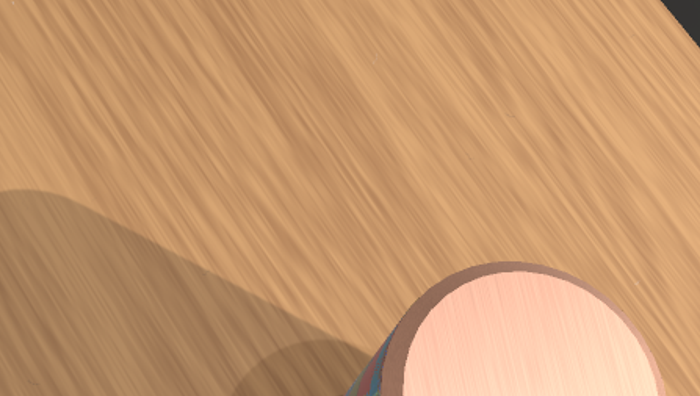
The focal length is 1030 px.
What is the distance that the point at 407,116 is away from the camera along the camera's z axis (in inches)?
15.32

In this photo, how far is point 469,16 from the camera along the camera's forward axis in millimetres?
413

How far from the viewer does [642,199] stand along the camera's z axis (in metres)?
0.393

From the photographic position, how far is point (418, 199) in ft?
1.233

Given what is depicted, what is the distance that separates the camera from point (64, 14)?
0.381 m

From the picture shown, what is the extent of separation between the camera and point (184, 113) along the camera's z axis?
0.373 metres

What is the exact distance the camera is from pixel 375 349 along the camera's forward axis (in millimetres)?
350

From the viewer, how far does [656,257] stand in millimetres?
384
